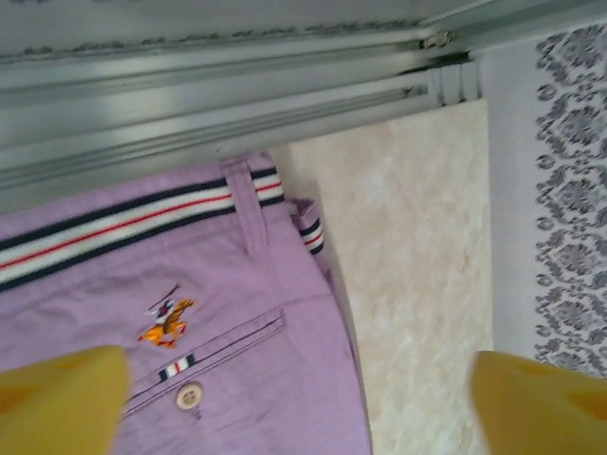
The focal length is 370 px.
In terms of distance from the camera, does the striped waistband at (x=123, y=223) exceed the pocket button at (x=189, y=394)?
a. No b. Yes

a.

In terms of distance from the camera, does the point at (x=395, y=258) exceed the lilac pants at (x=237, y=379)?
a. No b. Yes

b.

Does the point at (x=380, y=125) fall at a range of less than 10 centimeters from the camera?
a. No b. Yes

a.

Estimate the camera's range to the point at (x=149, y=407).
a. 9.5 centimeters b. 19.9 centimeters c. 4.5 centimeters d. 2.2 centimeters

b.

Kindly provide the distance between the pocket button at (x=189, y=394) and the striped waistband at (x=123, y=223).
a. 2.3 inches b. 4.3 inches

b.

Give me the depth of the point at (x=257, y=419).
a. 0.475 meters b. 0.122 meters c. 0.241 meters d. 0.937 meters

c.

